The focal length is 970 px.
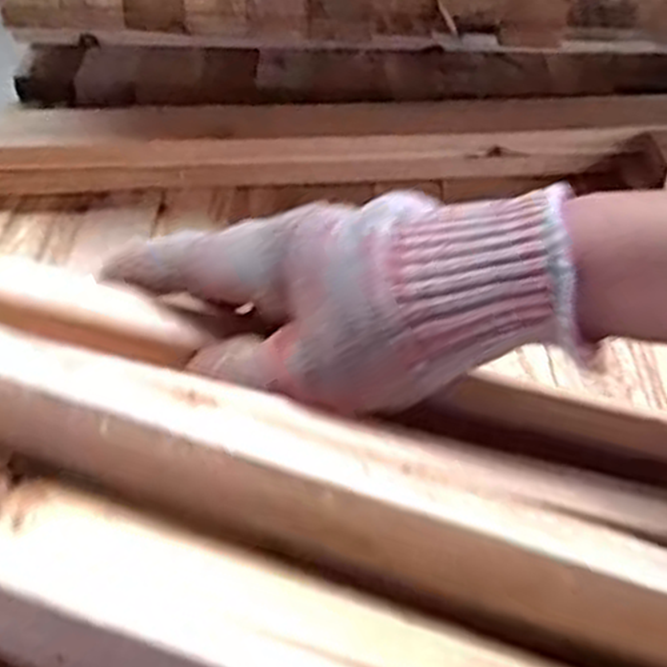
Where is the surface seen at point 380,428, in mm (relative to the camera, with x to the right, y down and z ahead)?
(15, 29, 318)

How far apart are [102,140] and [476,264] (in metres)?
0.333

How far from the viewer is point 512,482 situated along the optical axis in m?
0.309

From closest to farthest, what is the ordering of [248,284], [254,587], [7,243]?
[254,587] → [248,284] → [7,243]

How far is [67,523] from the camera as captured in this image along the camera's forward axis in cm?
28.7

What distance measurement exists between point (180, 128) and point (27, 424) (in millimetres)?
317

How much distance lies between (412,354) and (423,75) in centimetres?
42.1

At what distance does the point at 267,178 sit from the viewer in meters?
0.581

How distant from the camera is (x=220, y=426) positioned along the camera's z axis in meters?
0.294

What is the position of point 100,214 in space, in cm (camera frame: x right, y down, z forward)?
(-13.7, -7.1, 56.4)

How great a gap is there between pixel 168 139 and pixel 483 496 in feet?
1.124

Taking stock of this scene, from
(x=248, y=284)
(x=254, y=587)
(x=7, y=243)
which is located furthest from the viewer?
(x=7, y=243)

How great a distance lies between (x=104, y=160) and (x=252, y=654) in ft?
1.202

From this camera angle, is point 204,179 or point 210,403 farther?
point 204,179

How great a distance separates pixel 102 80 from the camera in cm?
65.4

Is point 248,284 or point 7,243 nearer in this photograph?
point 248,284

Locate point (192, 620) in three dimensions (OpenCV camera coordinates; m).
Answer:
(-0.038, 0.074, 0.275)

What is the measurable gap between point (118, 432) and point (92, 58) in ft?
1.457

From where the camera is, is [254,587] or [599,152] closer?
[254,587]

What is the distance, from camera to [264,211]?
1.947 ft

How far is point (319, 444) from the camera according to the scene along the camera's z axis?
0.300 metres

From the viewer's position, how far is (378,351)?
0.310 metres

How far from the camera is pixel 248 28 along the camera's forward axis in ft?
2.050
